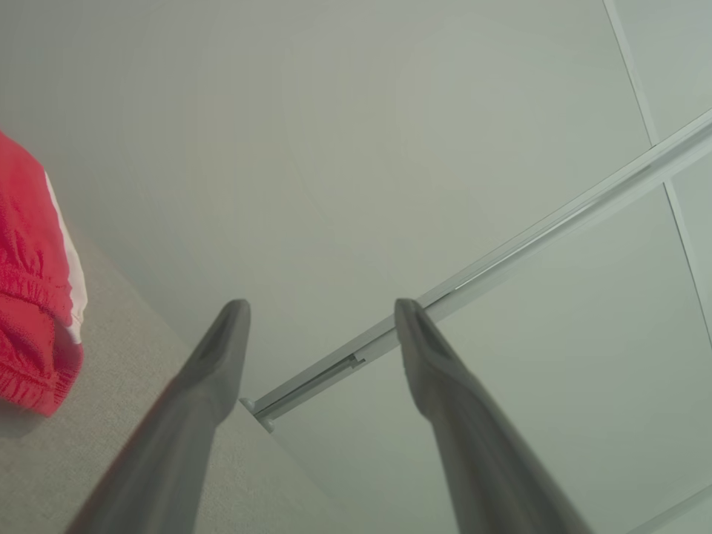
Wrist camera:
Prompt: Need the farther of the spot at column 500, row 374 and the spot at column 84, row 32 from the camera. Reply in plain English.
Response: The spot at column 500, row 374.

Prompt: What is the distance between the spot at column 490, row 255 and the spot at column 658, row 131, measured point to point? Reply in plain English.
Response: I get 0.407 metres.

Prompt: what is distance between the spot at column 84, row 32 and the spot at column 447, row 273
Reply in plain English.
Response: Just about 0.754 metres.

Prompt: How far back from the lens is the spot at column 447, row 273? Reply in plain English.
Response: Close to 0.753 metres.

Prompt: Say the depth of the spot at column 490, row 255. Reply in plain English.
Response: 0.757 metres.

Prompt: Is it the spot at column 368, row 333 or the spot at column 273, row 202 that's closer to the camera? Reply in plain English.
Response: The spot at column 273, row 202, I think.

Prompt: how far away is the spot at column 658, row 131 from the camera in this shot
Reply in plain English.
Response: Roughly 0.739 metres.

